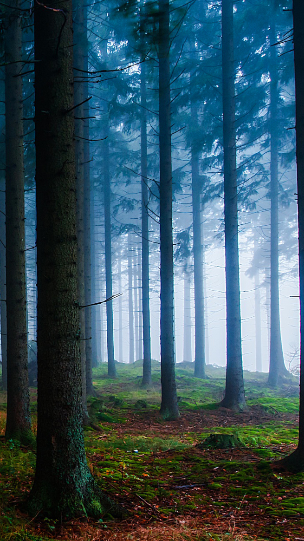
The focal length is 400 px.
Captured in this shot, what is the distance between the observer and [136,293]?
40.6m

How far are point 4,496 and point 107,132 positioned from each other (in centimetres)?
1869

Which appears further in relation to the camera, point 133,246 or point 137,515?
point 133,246

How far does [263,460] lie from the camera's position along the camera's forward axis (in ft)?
18.2

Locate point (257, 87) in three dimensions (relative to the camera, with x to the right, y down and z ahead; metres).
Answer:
(4.12, -7.17, 15.33)

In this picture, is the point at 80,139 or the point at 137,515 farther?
the point at 80,139

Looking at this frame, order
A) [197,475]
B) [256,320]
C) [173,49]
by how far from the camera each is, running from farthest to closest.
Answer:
[256,320] → [173,49] → [197,475]

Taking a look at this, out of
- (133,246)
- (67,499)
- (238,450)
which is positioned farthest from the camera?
(133,246)

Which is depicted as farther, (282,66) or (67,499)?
(282,66)

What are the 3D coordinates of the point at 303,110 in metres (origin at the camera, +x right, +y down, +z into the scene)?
(2.04, -2.15, 5.28)

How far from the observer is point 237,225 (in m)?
11.3

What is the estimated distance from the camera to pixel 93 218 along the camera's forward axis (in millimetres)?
26544

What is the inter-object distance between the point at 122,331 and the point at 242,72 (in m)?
53.7

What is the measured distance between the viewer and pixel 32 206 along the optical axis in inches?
1002

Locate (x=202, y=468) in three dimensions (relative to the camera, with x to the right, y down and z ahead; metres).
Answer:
(0.68, 2.67, 5.37)

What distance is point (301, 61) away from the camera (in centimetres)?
532

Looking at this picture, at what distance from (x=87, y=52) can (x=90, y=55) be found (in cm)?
203

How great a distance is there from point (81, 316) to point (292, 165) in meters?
15.5

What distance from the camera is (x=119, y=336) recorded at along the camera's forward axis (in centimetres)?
4823

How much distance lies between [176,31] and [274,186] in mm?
7684

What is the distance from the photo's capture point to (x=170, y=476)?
509 cm

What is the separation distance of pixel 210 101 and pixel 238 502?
14.6m

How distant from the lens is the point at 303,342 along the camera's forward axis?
5083mm
